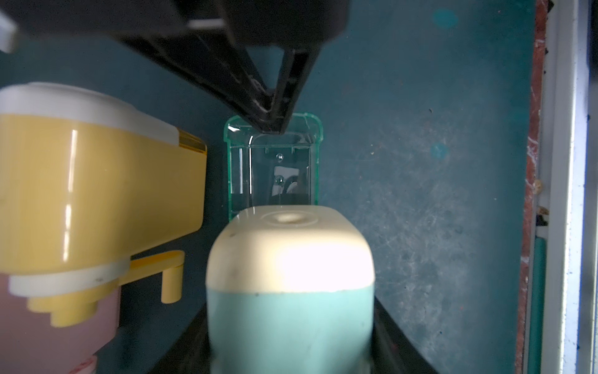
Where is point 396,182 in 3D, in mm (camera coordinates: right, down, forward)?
(67, 1, 138)

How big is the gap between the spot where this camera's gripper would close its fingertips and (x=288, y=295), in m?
0.038

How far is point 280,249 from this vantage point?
67 millimetres

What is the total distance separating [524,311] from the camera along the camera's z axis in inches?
5.11

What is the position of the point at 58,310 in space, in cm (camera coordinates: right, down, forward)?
(-8.6, 4.4, 7.6)

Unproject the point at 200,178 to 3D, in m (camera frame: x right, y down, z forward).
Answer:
(-0.063, -0.002, 0.137)

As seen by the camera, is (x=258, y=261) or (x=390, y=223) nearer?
(x=258, y=261)

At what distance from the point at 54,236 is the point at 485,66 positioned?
0.770 ft

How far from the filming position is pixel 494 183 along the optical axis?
5.29 inches

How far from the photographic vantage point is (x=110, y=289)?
8.6cm

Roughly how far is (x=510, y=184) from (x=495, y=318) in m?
0.079

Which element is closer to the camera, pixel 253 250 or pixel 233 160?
pixel 253 250

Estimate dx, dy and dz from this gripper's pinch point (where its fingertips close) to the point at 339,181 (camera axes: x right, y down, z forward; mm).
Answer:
(29, -51, 46)

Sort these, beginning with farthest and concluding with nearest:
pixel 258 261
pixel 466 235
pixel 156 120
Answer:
pixel 466 235 > pixel 156 120 > pixel 258 261

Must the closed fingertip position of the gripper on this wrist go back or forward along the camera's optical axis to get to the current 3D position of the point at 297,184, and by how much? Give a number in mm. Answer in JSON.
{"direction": "forward", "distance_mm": 45}

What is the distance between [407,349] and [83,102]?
13.3 cm

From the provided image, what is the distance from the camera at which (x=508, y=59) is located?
0.451ft

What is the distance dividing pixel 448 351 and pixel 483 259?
0.190ft

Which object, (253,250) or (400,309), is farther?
(400,309)

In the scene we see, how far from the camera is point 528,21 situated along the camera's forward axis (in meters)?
0.138

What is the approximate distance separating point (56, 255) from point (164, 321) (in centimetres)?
10.0

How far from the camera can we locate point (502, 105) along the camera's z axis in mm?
136

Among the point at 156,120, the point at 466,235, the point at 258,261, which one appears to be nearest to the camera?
the point at 258,261

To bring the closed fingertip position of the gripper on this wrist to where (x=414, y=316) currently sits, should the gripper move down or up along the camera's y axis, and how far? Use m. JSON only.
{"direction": "down", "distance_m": 0.030}

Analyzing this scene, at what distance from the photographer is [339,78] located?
0.144 m

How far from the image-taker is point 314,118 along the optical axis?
0.144 metres
